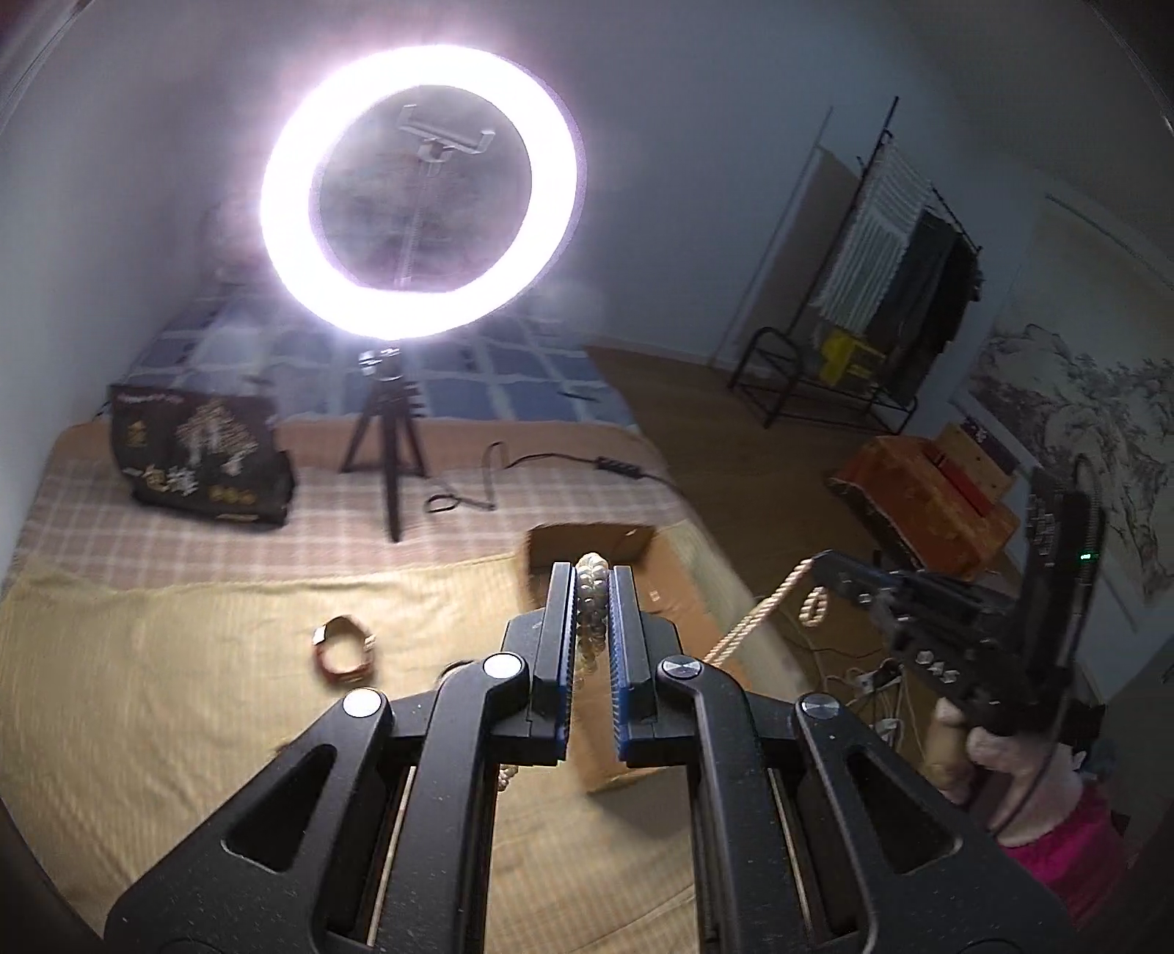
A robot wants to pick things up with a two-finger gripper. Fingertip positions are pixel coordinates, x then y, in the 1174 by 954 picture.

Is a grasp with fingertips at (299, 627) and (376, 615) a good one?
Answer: No

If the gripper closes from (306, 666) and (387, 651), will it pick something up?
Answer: Yes

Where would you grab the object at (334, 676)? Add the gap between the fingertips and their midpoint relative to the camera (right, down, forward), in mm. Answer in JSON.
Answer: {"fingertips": [[305, 658], [384, 644]], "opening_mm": 77, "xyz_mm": [-215, 167, 336]}

